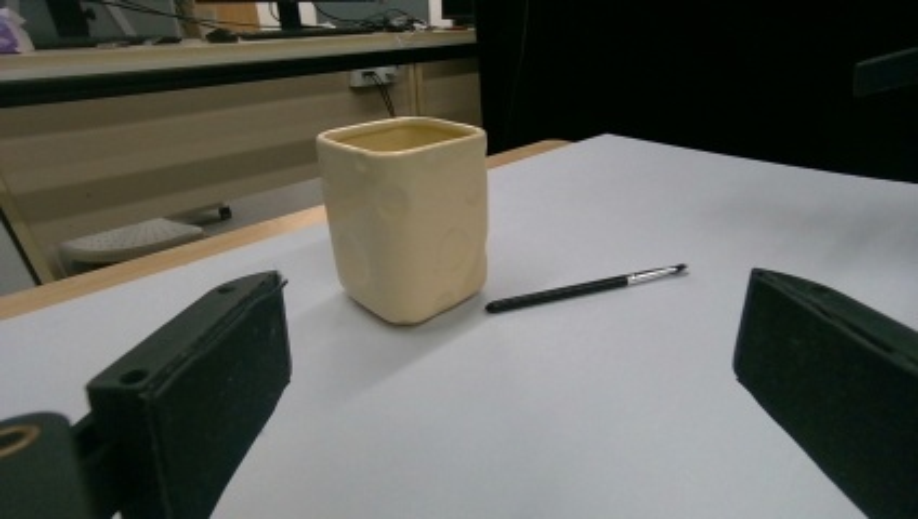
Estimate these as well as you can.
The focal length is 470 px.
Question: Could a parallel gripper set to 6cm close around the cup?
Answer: Nope

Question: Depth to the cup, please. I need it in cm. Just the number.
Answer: 24.9

